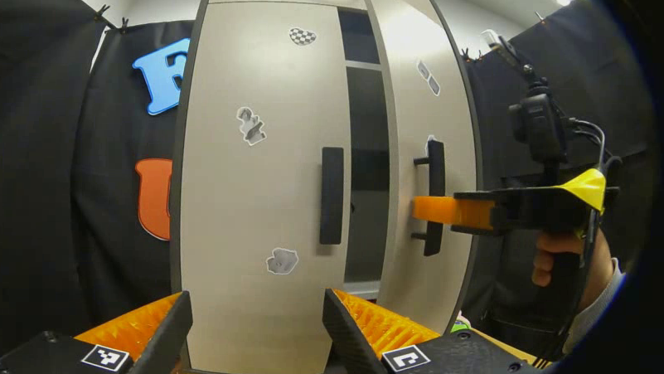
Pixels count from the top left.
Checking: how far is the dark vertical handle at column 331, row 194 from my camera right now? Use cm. approx. 34.1 cm
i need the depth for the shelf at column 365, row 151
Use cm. approx. 67.1 cm
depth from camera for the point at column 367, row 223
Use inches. approx. 26.7 in
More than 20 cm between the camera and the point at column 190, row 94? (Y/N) Y
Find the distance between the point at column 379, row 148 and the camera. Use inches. approx. 26.7 in
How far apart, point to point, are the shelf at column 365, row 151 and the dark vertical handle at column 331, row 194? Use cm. approx. 35.9 cm
